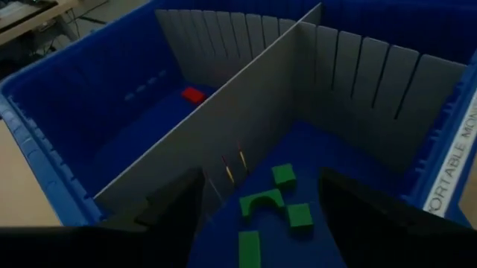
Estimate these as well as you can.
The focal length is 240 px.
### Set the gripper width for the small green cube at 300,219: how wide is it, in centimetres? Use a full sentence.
Measured across, the small green cube at 300,219 comes to 3.0 centimeters.

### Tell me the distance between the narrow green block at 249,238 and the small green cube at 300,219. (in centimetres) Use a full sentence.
The real-world distance between the narrow green block at 249,238 and the small green cube at 300,219 is approximately 7.4 centimeters.

